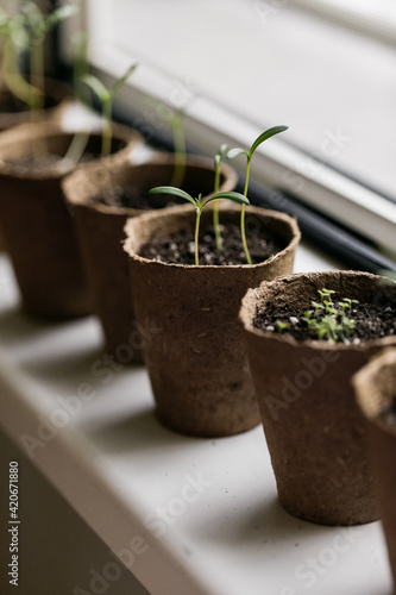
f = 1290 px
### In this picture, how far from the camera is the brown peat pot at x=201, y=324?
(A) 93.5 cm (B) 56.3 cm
(B) 56.3 cm

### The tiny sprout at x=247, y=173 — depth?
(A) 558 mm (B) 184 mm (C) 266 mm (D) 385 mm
(A) 558 mm

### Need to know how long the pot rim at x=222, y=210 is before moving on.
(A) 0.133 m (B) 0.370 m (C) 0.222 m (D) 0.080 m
(D) 0.080 m

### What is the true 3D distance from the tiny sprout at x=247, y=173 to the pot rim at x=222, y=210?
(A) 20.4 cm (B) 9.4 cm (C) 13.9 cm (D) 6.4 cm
(D) 6.4 cm

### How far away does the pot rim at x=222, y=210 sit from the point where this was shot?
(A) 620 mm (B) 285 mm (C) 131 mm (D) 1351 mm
(A) 620 mm

